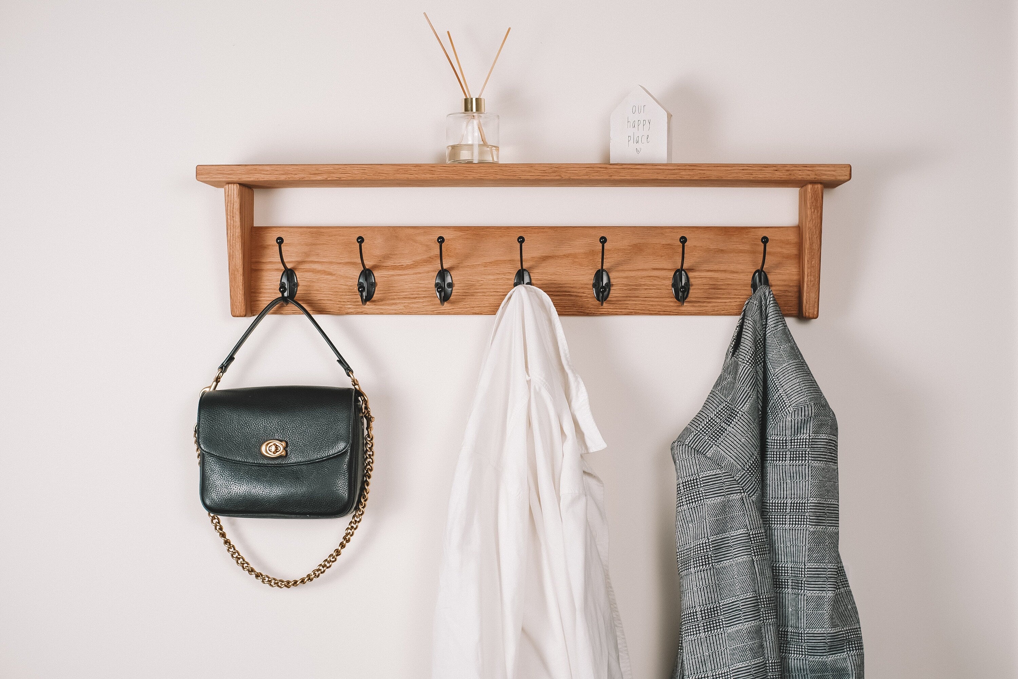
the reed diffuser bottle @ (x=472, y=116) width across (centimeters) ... 6.1
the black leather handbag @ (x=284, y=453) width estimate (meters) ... 0.210
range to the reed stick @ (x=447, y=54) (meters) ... 1.028
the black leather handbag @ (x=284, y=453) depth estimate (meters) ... 0.957
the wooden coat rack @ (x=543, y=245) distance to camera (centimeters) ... 101.3
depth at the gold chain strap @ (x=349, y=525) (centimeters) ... 100.7
